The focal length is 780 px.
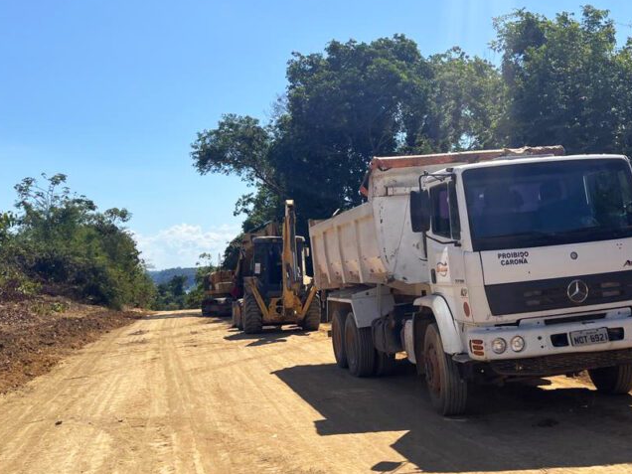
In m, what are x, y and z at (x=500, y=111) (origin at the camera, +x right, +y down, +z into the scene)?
(5.05, -3.43, 20.98)

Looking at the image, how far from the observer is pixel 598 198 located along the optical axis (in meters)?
7.95

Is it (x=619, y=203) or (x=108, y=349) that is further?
(x=108, y=349)

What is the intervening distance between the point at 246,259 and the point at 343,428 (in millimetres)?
18732

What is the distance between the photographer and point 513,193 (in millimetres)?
7908

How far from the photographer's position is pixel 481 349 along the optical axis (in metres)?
7.55

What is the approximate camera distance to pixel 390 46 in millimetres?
37049

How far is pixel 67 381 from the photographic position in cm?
1465

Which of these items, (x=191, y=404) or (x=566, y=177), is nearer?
(x=566, y=177)

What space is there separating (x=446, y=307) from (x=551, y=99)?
12.3m

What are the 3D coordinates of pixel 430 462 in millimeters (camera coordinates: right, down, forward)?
(1006, 1966, 6833)

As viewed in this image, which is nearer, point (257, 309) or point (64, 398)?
point (64, 398)

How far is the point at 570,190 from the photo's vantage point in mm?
7940

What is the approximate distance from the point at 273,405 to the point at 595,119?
12.0 meters

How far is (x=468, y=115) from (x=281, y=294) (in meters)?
13.3

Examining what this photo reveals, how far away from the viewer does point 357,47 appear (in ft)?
121

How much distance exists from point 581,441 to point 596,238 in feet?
6.57

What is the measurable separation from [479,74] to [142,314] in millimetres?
25832

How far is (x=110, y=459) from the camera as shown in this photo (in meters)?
7.93

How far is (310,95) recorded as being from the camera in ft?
116

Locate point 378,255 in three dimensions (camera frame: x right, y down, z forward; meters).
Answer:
(0.88, 0.26, 10.92)

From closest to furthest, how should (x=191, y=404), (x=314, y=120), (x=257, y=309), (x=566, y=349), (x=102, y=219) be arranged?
(x=566, y=349)
(x=191, y=404)
(x=257, y=309)
(x=314, y=120)
(x=102, y=219)

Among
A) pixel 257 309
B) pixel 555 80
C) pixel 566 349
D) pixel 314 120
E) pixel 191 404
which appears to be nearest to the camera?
pixel 566 349
